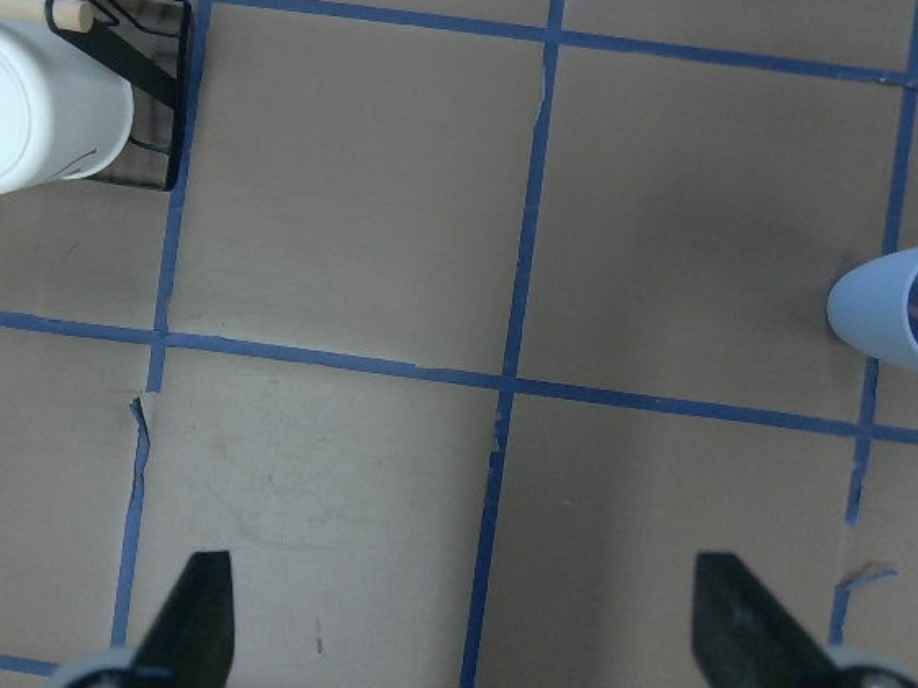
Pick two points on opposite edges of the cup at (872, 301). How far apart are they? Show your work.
Physical size ≈ 6.1 cm
Endpoints: (872, 259), (872, 357)
Apparent size = 357 - 259 = 98 px
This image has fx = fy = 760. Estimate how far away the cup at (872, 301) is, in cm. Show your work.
Depth = focal length * physical size / apparent size = 760 * 6.1 / 98 = 47.3 cm
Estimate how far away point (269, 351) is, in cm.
51.8
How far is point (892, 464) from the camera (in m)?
0.51
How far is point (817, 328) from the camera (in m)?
0.51
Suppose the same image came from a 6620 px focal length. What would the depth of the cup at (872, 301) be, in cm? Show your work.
Depth = focal length * physical size / apparent size = 6620 * 6.1 / 98 = 412.1 cm
